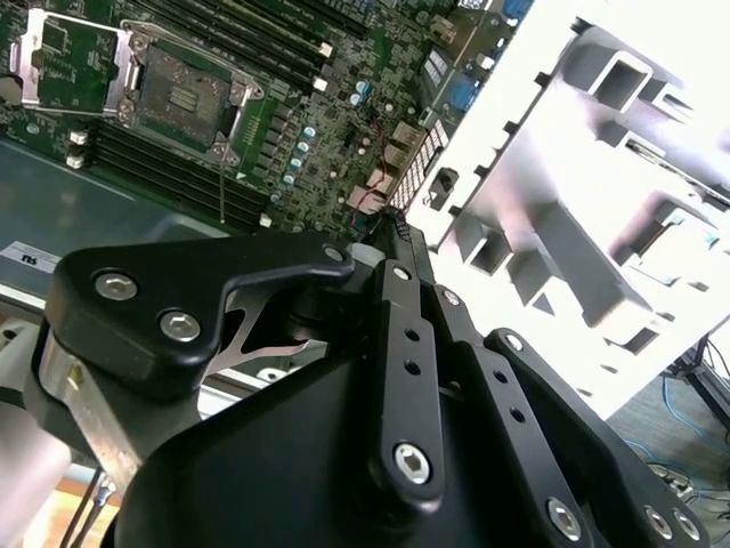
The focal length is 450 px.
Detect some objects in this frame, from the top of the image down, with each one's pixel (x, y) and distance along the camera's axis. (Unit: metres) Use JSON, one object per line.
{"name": "green computer motherboard", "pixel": [238, 115], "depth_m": 0.325}
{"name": "black cable", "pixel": [96, 510], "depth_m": 0.504}

